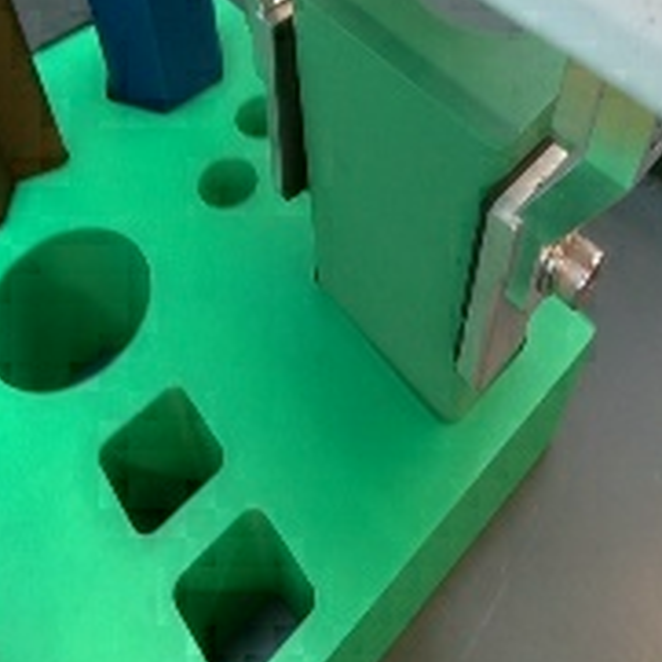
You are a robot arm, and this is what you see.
Query: Tell me if the spot at pixel column 418, row 177 is farther away than the spot at pixel column 601, row 170. Reply YES or NO.
Result: YES.
Query: Which has more distance from the camera: the spot at pixel column 374, row 583 or the spot at pixel column 96, row 224?
Result: The spot at pixel column 96, row 224.
Query: Depth estimate for the spot at pixel column 426, row 649, please.
Result: Approximately 17.6 cm.
Query: How far back from the lens is the spot at pixel column 1, row 272?
Result: Approximately 18.7 cm.
Query: From where this photo was taken, how far away is the spot at pixel column 587, row 608?
Result: Approximately 18.0 cm.
Query: Any idea how far the spot at pixel column 374, row 583 is from the spot at pixel column 587, row 608?
Result: Approximately 8.9 cm.
Query: Estimate the real-world distance between the spot at pixel column 96, row 224 and the spot at pixel column 1, row 272.
Result: Approximately 3.1 cm.
